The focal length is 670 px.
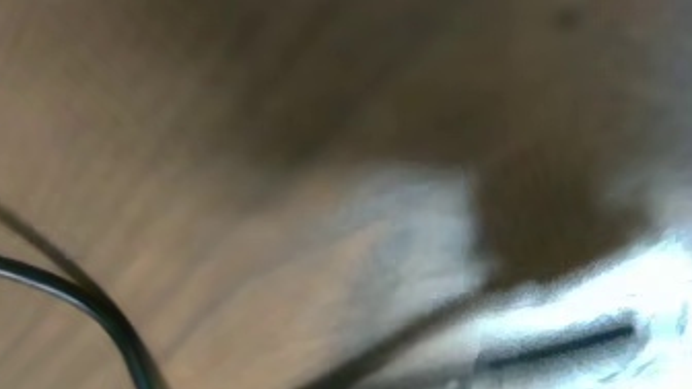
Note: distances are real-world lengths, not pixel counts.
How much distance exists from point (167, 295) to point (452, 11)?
84mm

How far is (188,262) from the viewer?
13.9 cm

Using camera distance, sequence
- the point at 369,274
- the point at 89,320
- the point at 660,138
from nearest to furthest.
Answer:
the point at 660,138 → the point at 369,274 → the point at 89,320

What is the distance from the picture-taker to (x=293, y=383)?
144 millimetres

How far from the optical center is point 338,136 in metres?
0.12

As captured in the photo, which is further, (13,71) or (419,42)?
(13,71)

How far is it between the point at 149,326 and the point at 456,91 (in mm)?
87

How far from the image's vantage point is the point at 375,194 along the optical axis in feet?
0.40

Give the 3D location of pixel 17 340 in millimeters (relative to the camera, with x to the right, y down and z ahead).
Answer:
(-83, 37, 163)

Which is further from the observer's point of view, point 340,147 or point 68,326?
point 68,326

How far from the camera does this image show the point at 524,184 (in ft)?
0.37

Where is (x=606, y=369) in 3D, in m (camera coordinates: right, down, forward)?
(0.048, 0.032, 0.122)

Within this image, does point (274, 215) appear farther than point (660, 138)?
Yes

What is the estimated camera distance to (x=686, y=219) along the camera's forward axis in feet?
0.35

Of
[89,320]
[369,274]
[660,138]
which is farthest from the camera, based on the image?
[89,320]

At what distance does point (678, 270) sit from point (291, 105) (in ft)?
0.23

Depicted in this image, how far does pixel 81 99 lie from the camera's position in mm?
130

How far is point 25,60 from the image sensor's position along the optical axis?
0.428ft

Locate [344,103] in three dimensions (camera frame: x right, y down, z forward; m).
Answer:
(0.000, -0.015, 0.116)

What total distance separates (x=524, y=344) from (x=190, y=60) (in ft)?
0.26

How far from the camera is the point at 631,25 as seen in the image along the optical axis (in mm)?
100

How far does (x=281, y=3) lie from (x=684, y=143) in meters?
0.07

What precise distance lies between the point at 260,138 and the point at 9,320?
0.09 m
